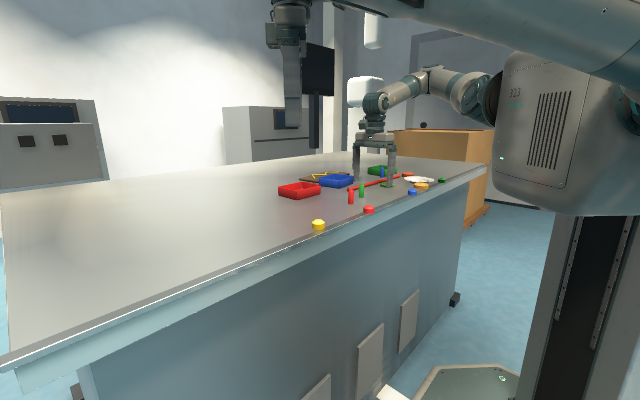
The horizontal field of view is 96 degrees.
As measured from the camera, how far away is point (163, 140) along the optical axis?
3.671m

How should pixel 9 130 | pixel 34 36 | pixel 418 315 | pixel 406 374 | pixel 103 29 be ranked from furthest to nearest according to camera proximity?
pixel 103 29 > pixel 34 36 > pixel 418 315 > pixel 406 374 > pixel 9 130

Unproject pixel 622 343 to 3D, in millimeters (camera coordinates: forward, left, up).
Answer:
(562, -587, -278)

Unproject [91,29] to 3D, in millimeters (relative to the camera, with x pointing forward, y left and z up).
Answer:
(2981, 2352, 1755)

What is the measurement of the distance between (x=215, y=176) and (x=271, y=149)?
2.794m

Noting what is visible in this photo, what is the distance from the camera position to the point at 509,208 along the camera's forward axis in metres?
3.641

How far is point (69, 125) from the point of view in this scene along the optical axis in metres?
1.103

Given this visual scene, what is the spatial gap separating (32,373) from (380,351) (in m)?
1.012

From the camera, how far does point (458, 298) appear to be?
1.758 metres

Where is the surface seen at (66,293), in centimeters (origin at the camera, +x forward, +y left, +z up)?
(40.2, 35.2, -13.0)

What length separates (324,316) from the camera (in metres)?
0.796

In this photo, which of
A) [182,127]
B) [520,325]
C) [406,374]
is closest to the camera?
[406,374]

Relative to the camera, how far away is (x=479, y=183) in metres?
3.062

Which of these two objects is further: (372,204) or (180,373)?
(372,204)

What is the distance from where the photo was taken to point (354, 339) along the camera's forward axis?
37.26 inches

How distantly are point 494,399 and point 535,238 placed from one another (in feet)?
7.831

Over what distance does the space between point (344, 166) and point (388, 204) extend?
69.3cm

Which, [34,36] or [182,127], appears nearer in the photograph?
[34,36]

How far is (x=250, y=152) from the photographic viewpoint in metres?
3.745

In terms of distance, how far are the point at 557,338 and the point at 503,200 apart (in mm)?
3576

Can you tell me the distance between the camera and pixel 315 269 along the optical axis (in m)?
0.730

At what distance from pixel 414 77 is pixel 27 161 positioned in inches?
56.23
